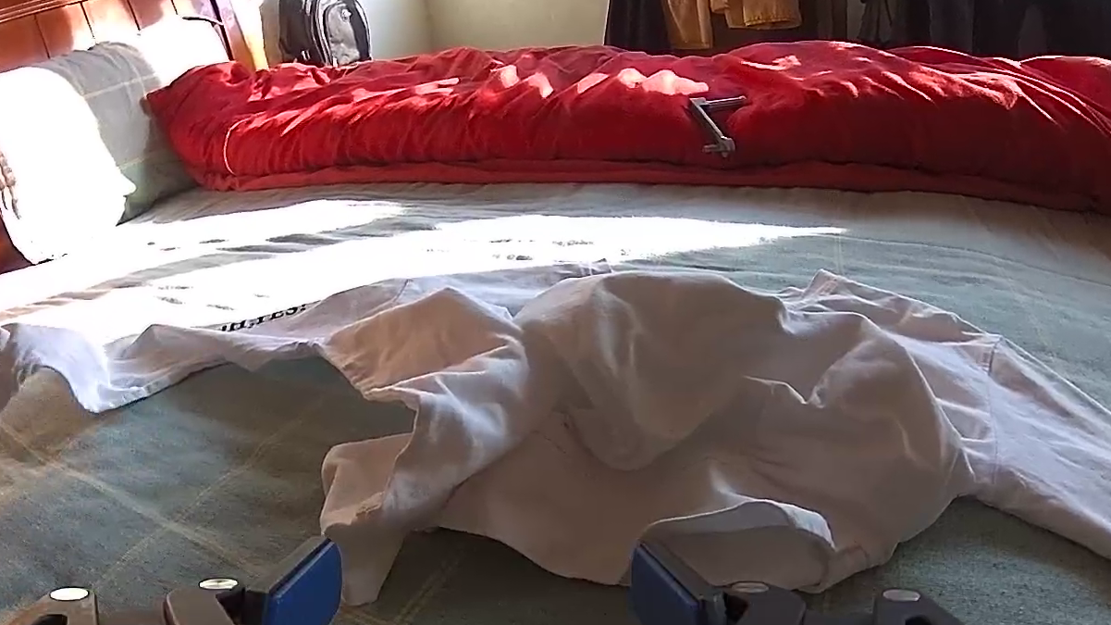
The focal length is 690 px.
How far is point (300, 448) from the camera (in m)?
0.400
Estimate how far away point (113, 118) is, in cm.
107.3
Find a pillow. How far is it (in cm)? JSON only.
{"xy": [69, 147], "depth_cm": 100.3}
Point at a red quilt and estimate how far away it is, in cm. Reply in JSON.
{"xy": [698, 127], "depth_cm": 76.7}
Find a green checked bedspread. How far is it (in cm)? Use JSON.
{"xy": [50, 498], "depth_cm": 37.8}
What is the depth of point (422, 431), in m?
0.271
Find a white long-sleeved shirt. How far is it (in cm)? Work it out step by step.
Pixel: (653, 388)
Endpoints: (603, 583), (609, 272)
Span in pixels = √((609 − 603)² + (583 − 272)²) = 311 px
True span ≈ 14.0 cm
Distance from the camera = focal length × true span ÷ span in pixels = 690 × 14.0 ÷ 311 = 31.1 cm
